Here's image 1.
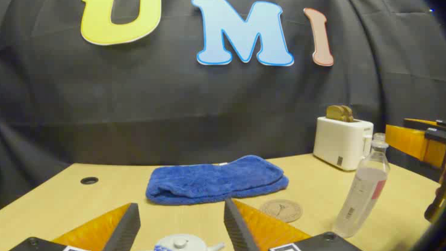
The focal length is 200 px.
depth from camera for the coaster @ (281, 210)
36.7 centimetres
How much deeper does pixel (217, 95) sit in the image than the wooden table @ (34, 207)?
39.8 centimetres
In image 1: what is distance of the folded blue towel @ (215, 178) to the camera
48.2 centimetres
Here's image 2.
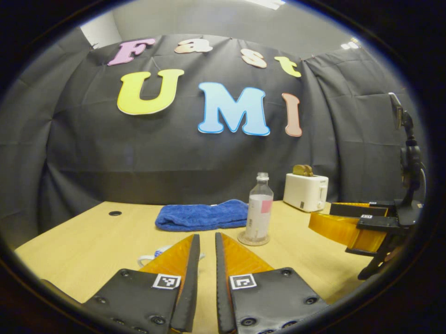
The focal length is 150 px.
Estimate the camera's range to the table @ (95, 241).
24.1 centimetres
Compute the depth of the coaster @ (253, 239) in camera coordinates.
34.6 centimetres
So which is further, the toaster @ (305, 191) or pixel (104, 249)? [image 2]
the toaster @ (305, 191)
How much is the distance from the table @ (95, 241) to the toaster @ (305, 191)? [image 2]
75.9 centimetres
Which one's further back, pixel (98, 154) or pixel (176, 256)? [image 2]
pixel (98, 154)
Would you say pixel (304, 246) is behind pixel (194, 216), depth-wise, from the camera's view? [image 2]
no
